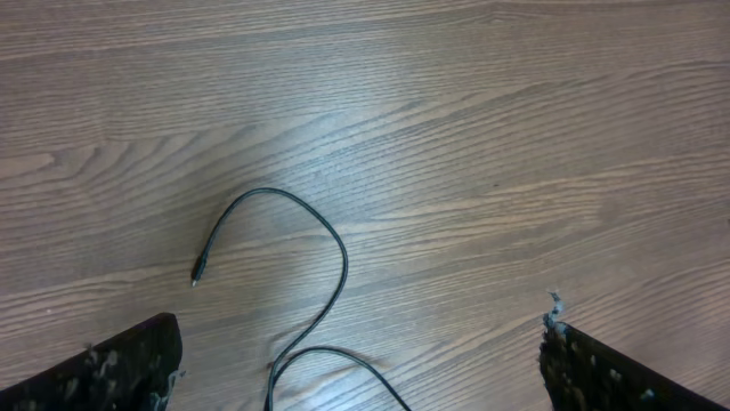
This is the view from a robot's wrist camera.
The spot at (241, 43) is at a depth of 0.379 m.
Between the spot at (697, 270) and the spot at (421, 235), the one that comes first in depth is the spot at (421, 235).
Along the camera's viewing axis, the spot at (622, 192) is 0.491 m out.
Of the spot at (462, 223) and the spot at (230, 171), the one with the larger depth is the spot at (462, 223).
The spot at (128, 101) is at a depth of 0.358 m.
